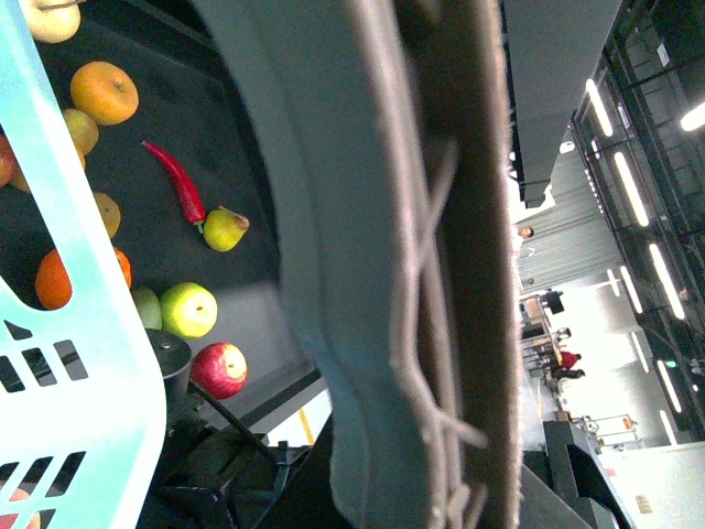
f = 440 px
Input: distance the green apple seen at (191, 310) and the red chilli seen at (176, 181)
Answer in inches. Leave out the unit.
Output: 9.4
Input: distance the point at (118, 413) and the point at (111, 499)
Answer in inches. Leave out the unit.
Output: 1.7
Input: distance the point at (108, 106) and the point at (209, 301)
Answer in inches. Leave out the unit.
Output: 11.4
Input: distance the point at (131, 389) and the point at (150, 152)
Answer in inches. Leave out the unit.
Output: 22.7
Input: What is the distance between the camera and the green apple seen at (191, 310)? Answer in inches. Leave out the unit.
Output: 23.3
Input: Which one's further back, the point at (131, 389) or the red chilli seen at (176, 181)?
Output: red chilli seen at (176, 181)
